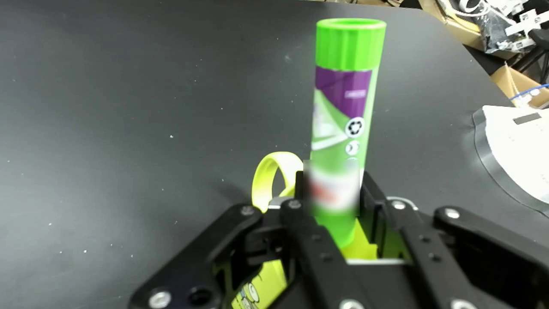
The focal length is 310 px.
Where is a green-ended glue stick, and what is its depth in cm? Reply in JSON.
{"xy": [349, 37], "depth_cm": 11.5}
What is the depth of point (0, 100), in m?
0.242
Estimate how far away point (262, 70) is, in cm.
37.2
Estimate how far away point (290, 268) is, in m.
0.111
